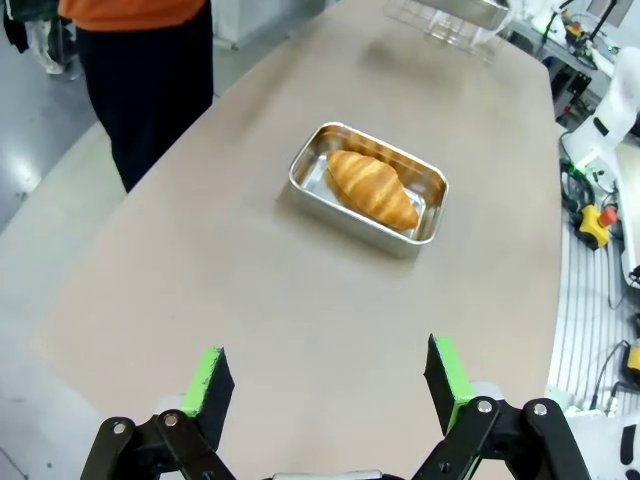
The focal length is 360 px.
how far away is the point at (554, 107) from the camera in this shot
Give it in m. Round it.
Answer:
1.6
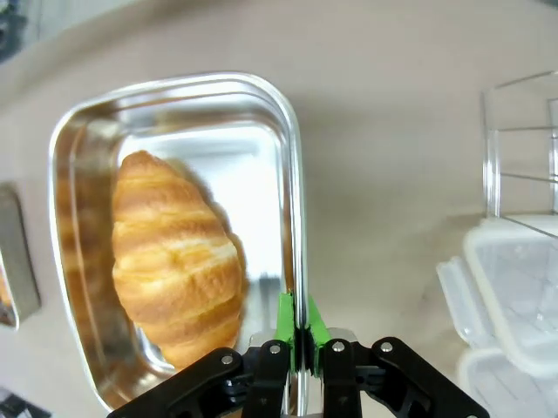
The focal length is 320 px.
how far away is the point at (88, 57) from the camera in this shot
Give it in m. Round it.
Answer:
0.3
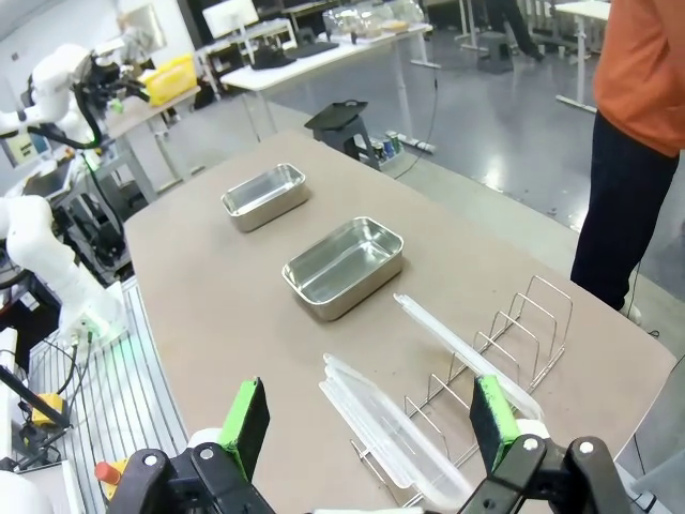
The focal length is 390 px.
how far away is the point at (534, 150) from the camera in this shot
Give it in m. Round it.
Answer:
2.1
